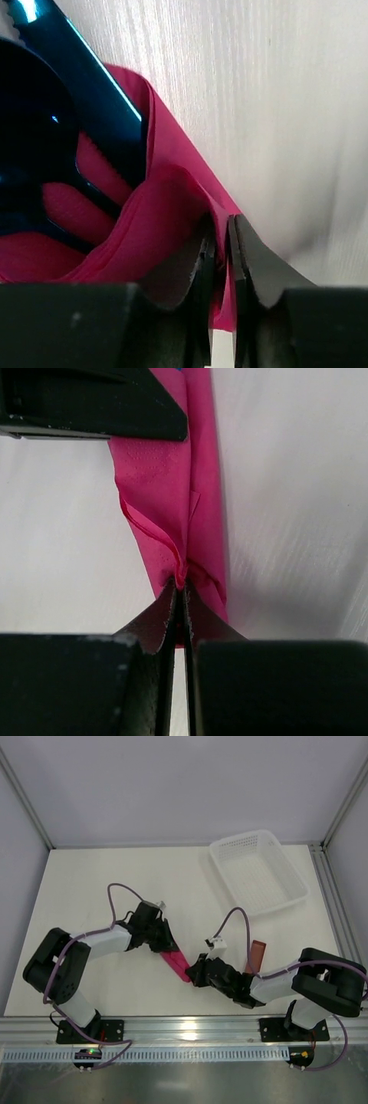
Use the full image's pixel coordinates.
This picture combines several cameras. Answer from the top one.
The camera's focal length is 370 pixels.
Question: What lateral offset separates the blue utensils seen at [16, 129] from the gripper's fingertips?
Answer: About 5.4 cm to the left.

